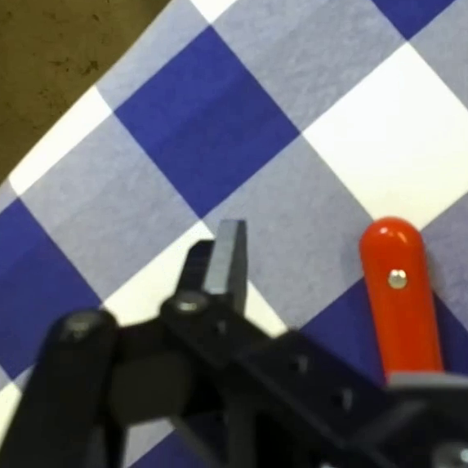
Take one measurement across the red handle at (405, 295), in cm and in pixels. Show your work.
True size ≈ 1.6 cm
Edge pixels: (370, 301), (430, 291)
Apparent size = √((430 - 370)² + (301 - 291)²) = 61 px
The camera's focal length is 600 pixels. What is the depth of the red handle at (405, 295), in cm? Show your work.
Distance from the camera = focal length × true size / apparent size = 600 × 1.6 / 61 = 15.7 cm
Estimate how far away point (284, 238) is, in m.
0.176
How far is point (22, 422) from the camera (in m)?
0.083
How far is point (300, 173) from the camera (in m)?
0.175
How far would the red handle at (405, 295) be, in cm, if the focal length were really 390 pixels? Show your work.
Distance from the camera = focal length × true size / apparent size = 390 × 1.6 / 61 = 10.2 cm
